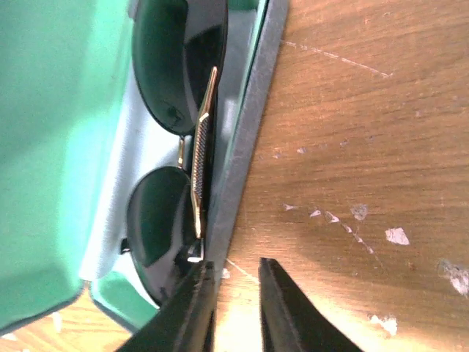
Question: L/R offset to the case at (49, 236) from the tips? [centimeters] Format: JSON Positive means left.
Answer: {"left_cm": 8.6}

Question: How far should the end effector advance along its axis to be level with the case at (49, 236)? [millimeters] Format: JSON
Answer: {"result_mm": 33}

